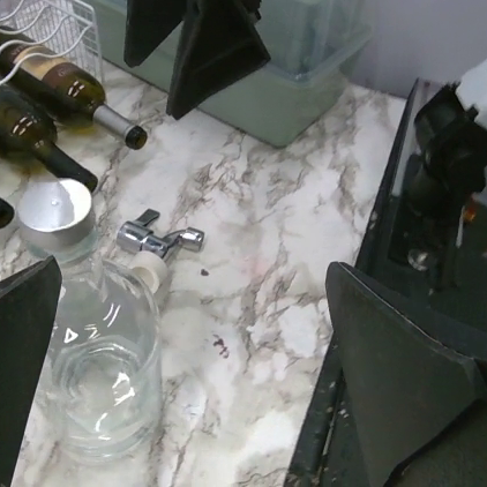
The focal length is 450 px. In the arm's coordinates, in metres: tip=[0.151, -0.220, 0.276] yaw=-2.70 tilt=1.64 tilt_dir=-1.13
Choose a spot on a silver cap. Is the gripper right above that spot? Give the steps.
Silver cap: at (55, 216)
Where the gripper would land: (183, 484)
Offset right in the picture ≈ -0.059 m
Offset up in the picture ≈ 0.044 m
Picture right, in the arm's axes = (cos(yaw), sin(yaw)) = (cos(-2.70), sin(-2.70)) = (-0.904, -0.427)
Picture up, in the arm's axes = (-sin(yaw), cos(yaw)) = (0.427, -0.904)
Move = offset right × picture right + offset up × picture up = -0.059 × (-0.904, -0.427) + 0.044 × (0.427, -0.904) = (0.072, -0.015) m
Goal = tip + move = (0.151, -0.220) + (0.072, -0.015) = (0.223, -0.235) m
Length of the move = √(0.072² + (-0.015)²) = 0.074 m
Lined up (within 0.02 m)? 0.074 ≥ 0.02, so no
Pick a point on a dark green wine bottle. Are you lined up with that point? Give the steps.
Dark green wine bottle: at (17, 128)
Where the gripper would land: (183, 484)
Offset right in the picture ≈ -0.200 m
Offset up in the picture ≈ 0.330 m
Picture right, in the arm's axes = (cos(yaw), sin(yaw)) = (cos(-2.70), sin(-2.70)) = (-0.904, -0.427)
Picture up, in the arm's axes = (-sin(yaw), cos(yaw)) = (0.427, -0.904)
Move = offset right × picture right + offset up × picture up = -0.200 × (-0.904, -0.427) + 0.330 × (0.427, -0.904) = (0.322, -0.213) m
Goal = tip + move = (0.151, -0.220) + (0.322, -0.213) = (0.473, -0.433) m
Length of the move = √(0.322² + (-0.213)²) = 0.386 m
Lined up (within 0.02 m)? 0.386 ≥ 0.02, so no
